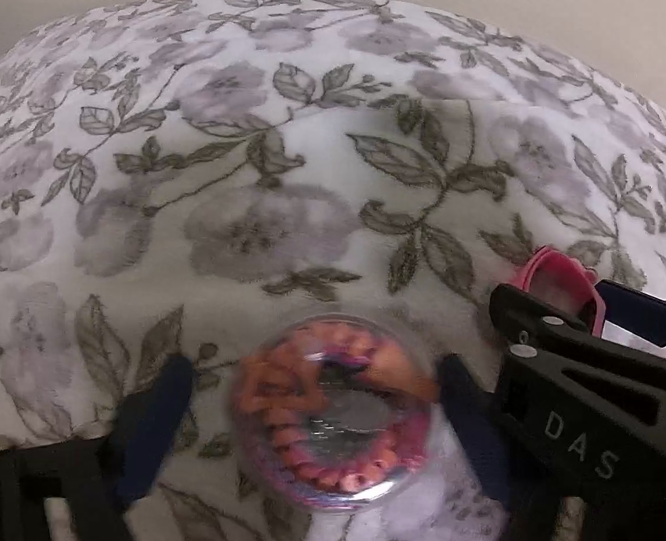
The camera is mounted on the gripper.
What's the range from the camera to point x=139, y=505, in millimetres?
106
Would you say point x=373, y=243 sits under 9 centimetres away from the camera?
no
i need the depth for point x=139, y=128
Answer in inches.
7.7
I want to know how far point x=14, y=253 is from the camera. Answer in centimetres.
15.4
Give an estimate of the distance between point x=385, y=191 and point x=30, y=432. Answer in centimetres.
21.5
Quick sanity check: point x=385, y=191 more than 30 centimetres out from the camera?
no
